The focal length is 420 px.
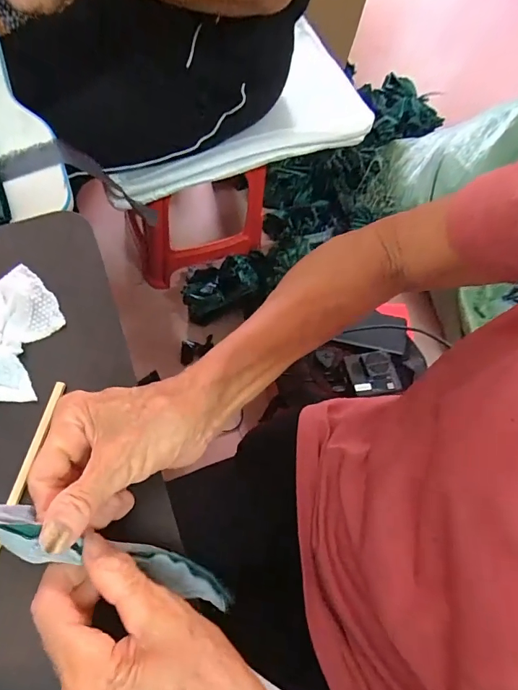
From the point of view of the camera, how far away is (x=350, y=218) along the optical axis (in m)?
1.223

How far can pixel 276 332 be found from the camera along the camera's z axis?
29.5 cm

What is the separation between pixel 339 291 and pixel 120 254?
3.228 ft

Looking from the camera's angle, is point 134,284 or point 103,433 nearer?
point 103,433

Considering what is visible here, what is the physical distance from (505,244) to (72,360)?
11.72 inches

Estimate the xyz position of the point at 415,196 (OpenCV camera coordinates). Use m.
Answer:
(0.372, -0.373, 1.213)

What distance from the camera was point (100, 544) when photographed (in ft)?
0.671

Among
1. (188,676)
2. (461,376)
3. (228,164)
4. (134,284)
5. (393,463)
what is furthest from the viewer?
(134,284)

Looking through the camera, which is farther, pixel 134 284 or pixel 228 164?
pixel 134 284

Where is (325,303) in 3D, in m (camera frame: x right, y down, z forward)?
(0.041, -0.028, 0.321)

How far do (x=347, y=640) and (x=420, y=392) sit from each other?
0.717 ft

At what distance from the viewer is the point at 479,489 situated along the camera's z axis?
271 mm

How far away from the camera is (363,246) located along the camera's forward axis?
0.360m

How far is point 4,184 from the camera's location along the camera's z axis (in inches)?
18.58

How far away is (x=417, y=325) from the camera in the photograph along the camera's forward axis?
0.719 meters

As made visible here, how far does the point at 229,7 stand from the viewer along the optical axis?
57.6 centimetres

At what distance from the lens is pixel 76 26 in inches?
24.49

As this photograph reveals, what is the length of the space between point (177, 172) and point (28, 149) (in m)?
0.322

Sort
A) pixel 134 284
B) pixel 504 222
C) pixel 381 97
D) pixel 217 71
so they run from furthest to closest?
pixel 381 97 → pixel 134 284 → pixel 217 71 → pixel 504 222

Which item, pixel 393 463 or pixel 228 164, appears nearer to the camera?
pixel 393 463

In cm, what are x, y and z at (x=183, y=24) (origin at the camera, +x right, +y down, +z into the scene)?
(-11.6, -44.2, 60.4)

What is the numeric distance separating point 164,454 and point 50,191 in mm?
416

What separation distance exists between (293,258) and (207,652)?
0.911 m
